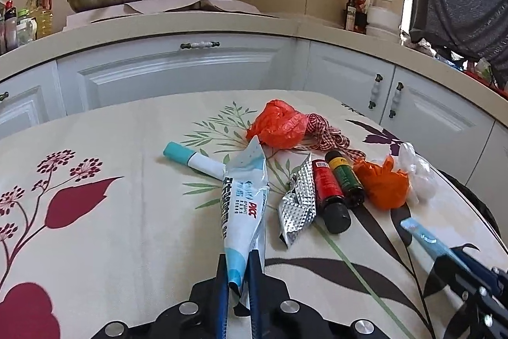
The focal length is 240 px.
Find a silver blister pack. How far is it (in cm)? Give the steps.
Pixel: (297, 208)
Edge pixels: (279, 202), (315, 200)
Span in the image = √((315 - 279)² + (202 - 200)²) = 36 px
Actual span ≈ 2.8 cm
Depth = focal length · actual span / span in the image = 240 · 2.8 / 36 = 18.7 cm
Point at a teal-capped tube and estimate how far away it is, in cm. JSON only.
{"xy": [192, 159], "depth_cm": 21.7}
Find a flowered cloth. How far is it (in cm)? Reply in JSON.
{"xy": [58, 212], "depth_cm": 16.9}
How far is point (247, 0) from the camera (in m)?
0.94
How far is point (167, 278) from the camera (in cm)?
13.6
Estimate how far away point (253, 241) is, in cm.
13.0
